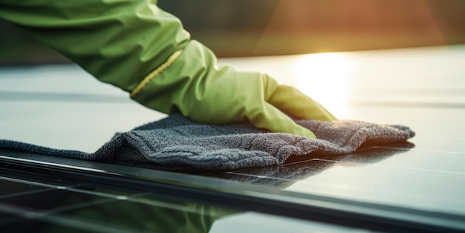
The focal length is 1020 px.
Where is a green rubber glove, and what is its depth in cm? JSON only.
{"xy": [227, 94], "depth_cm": 137.8}
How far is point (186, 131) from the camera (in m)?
1.35
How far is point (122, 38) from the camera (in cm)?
139.4
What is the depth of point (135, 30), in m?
1.40
